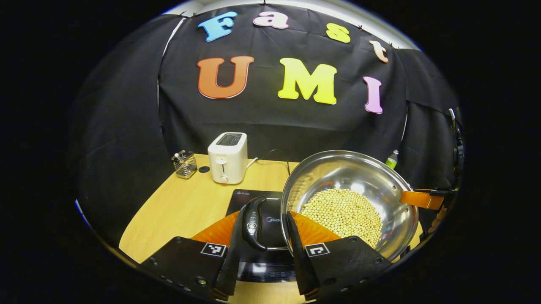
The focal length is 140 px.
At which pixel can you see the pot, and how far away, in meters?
[372, 185], 0.233 meters

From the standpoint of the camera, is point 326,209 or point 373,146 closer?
point 326,209

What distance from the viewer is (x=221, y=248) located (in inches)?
2.47

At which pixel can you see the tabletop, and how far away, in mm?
(177, 210), 315 mm

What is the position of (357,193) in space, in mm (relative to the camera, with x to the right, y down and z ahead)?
(192, 97, 235)

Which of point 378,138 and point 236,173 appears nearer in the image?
point 236,173

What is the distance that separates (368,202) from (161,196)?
0.623 metres

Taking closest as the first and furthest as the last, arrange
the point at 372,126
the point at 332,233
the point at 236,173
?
the point at 332,233, the point at 236,173, the point at 372,126

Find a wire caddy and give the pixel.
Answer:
(184, 164)

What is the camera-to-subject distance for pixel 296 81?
2.053 feet

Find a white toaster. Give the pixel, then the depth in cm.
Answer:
(228, 157), 43.1 cm

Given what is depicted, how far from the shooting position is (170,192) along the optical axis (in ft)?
1.257

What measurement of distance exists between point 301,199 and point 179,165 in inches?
18.39

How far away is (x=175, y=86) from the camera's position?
21.44 inches

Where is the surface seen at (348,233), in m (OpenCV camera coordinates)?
(0.132, 0.150, 0.157)

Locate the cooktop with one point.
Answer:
(270, 261)

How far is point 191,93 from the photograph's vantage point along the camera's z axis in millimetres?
586

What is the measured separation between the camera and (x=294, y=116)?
0.702 m

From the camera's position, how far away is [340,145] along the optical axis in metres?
0.754

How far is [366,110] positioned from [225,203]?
937 millimetres

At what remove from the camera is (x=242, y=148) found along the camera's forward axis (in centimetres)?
48.1

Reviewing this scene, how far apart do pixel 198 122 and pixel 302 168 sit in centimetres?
67.9
